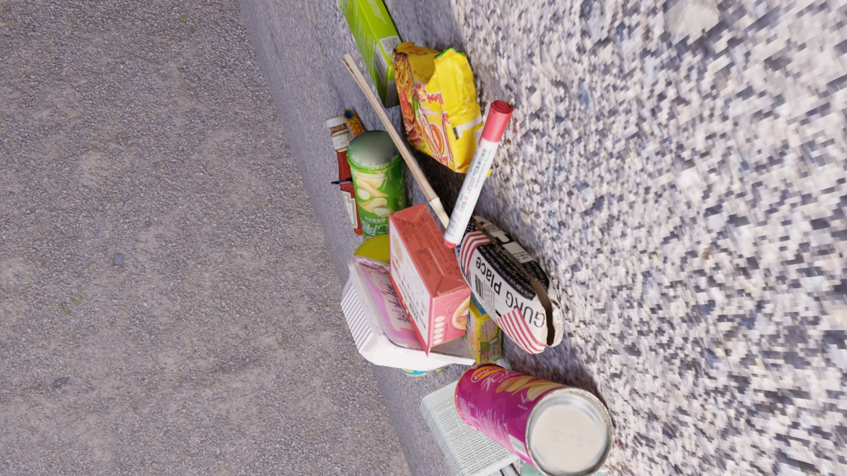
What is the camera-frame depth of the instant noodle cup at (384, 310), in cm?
73.5
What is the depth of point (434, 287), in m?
0.621
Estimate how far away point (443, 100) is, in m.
0.495
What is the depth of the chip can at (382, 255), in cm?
85.5
